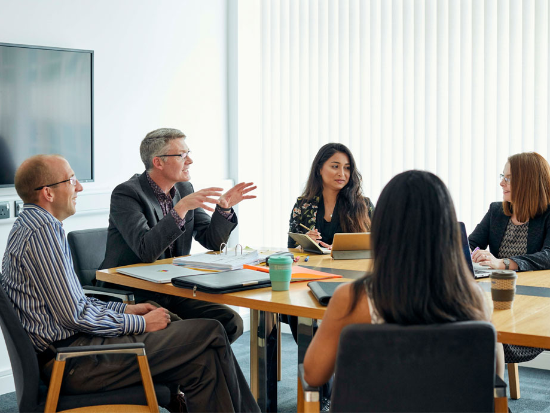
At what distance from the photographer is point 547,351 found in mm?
3657

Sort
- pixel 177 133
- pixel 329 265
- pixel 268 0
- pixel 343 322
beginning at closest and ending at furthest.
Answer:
pixel 343 322 < pixel 329 265 < pixel 177 133 < pixel 268 0

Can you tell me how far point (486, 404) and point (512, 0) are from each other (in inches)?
116

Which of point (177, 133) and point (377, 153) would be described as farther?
point (377, 153)

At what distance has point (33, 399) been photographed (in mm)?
1847

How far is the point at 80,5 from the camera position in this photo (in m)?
3.65

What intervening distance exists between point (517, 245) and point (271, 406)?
1.36m

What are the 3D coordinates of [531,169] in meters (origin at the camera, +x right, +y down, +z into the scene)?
(1.18, -0.17, 2.82)

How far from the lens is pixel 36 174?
210 centimetres

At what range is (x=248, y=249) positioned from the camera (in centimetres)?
298

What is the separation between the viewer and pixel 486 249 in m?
3.16

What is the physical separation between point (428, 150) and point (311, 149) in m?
0.91

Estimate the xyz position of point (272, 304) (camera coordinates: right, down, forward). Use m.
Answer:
(-0.01, 0.31, 1.93)

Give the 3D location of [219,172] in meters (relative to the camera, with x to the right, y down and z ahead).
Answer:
(-0.42, -0.26, 4.71)

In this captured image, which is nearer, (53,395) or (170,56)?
(53,395)

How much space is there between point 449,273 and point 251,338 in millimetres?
1205

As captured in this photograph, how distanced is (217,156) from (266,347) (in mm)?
2569

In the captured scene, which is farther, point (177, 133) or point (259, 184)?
point (259, 184)

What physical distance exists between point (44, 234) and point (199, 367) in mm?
657

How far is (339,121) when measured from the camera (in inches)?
172

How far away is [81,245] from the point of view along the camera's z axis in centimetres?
300

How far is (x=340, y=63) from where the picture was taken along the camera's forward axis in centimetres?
433

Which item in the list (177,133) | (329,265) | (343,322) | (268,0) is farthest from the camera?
(268,0)
